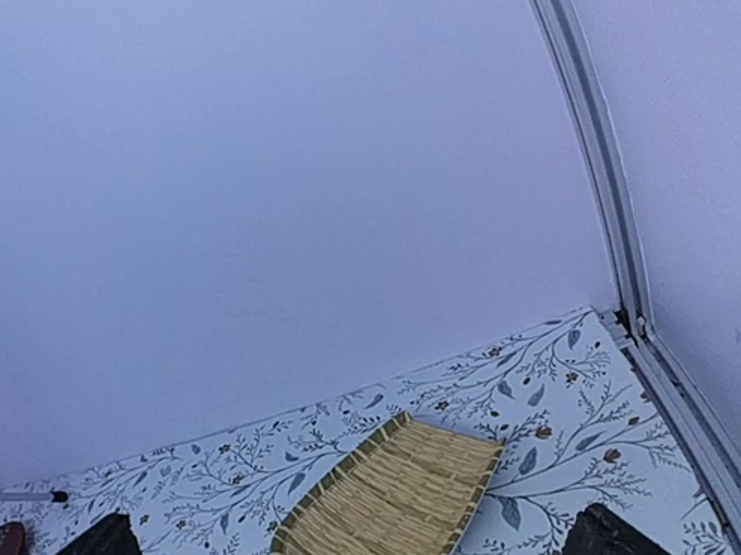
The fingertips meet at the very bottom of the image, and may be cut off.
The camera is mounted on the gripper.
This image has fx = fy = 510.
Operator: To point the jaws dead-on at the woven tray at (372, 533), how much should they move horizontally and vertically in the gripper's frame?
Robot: right by 2.2 centimeters; down by 29.4 centimeters
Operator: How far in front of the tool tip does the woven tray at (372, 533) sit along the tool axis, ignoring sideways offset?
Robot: 22.3 centimeters
